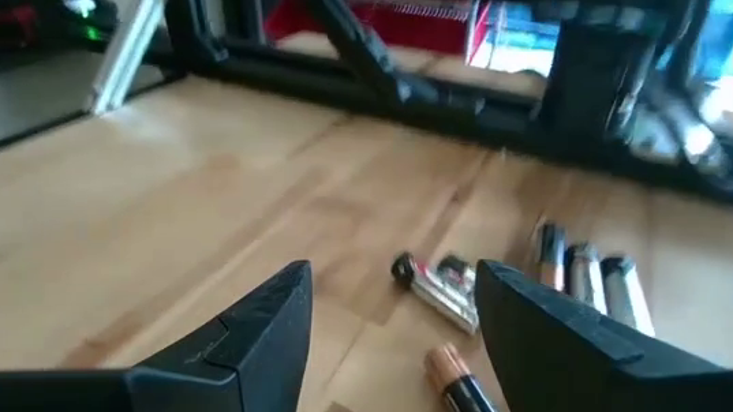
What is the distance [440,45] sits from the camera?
2.021 m

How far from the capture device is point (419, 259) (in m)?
0.225

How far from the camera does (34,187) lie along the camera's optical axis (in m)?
0.276

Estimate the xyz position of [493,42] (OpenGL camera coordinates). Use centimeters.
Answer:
(66.6, 85.8, -232.6)

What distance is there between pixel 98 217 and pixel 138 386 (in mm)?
254

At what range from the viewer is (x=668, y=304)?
0.202 m

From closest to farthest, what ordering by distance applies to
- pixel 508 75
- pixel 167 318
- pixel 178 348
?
pixel 178 348, pixel 167 318, pixel 508 75

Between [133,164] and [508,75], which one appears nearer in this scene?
[133,164]

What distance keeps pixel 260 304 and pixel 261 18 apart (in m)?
2.670

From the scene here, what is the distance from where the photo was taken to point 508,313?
8.8 centimetres

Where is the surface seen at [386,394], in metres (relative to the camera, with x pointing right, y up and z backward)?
(0.007, -0.070, -0.165)

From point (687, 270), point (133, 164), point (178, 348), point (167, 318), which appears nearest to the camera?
point (178, 348)

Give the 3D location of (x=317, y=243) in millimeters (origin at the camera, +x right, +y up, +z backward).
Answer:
(-26, -20, -235)

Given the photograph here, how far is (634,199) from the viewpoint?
27.1cm

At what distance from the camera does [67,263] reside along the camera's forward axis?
22.0cm

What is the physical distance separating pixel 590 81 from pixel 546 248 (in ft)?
0.404

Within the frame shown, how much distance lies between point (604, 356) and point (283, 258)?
17.9 centimetres

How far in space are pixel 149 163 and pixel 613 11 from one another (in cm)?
30.2

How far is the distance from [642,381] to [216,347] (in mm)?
56

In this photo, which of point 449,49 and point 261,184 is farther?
point 449,49

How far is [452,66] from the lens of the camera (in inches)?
17.89

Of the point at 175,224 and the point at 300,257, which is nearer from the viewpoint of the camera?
the point at 300,257

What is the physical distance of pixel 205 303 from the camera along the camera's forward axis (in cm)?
20.0
